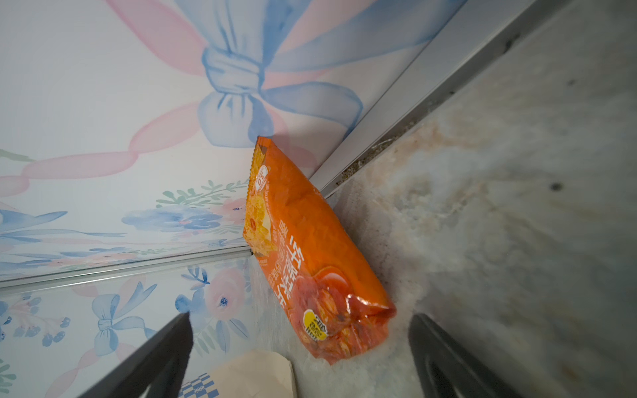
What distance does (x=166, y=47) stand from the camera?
10.1cm

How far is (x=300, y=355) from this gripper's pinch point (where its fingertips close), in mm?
224

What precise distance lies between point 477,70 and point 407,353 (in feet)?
0.40

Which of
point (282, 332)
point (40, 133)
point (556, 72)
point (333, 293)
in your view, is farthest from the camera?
point (282, 332)

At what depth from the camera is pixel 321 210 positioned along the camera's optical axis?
13.2 centimetres

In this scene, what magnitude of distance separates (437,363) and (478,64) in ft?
0.33

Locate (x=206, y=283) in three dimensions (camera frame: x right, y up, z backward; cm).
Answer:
(-31.4, -25.2, -71.6)

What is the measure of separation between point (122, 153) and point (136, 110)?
5.5cm

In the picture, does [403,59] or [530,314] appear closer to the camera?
[530,314]

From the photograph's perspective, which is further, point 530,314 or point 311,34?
point 311,34

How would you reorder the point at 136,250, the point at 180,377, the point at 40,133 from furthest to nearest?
the point at 136,250 > the point at 40,133 > the point at 180,377

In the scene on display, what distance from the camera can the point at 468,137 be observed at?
8.2 cm

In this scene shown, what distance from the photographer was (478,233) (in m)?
0.08

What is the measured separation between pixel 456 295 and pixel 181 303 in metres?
0.78

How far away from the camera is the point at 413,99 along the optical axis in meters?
0.11

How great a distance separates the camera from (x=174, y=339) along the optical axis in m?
0.08

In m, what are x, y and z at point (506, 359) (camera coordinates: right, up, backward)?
(0.067, -0.050, -0.074)

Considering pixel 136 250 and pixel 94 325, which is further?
pixel 94 325

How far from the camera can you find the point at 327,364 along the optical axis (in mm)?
206

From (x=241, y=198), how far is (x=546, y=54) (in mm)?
278

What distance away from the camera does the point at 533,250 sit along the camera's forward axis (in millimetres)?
67

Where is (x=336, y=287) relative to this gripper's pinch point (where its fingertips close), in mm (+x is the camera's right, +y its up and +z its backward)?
(15, 10, -15)

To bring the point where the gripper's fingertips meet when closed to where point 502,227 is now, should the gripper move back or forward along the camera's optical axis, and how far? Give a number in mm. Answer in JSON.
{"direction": "back", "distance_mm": 22}

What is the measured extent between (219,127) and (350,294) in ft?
0.43

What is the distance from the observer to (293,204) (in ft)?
0.46

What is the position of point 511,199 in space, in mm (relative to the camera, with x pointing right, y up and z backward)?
(66, 0, -71)

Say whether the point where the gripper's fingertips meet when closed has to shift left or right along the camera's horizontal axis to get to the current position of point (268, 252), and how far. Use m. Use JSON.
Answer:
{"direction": "left", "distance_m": 0.031}
